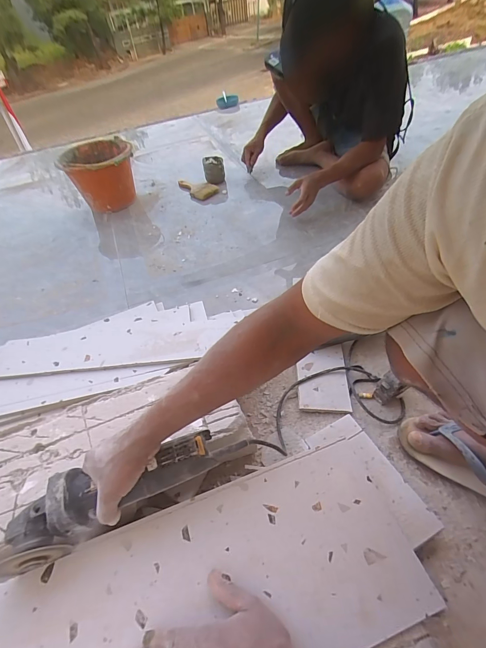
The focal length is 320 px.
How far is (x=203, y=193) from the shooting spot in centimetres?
126.6

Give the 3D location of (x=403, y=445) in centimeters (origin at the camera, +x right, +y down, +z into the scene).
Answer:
(27.8, 21.1, 56.2)

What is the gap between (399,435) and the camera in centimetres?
56.9

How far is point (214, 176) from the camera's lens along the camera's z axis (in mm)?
1298

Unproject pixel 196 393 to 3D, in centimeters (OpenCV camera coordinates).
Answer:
(-5.5, 8.3, 39.1)

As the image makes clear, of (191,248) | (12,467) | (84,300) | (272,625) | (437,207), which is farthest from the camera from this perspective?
(191,248)

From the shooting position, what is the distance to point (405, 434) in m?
0.56

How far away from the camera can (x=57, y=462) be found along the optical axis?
510 mm

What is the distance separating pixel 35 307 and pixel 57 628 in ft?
2.60

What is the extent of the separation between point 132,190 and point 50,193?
41.1cm

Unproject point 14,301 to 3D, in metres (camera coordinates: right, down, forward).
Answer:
(-0.672, -0.066, 0.953)

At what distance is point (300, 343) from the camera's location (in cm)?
38.4

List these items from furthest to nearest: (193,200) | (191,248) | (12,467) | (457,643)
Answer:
(193,200) → (191,248) → (12,467) → (457,643)

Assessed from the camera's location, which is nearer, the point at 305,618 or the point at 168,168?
the point at 305,618

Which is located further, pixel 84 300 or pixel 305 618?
pixel 84 300

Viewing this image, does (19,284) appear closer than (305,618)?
No

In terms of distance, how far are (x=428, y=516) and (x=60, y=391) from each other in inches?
26.29

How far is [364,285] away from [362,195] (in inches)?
38.84

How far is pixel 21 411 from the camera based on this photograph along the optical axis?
2.001ft

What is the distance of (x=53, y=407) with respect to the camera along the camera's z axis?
0.62 meters

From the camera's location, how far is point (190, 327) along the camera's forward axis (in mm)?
704

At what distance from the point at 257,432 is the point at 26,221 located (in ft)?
4.13

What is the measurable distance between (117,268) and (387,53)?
3.226 ft
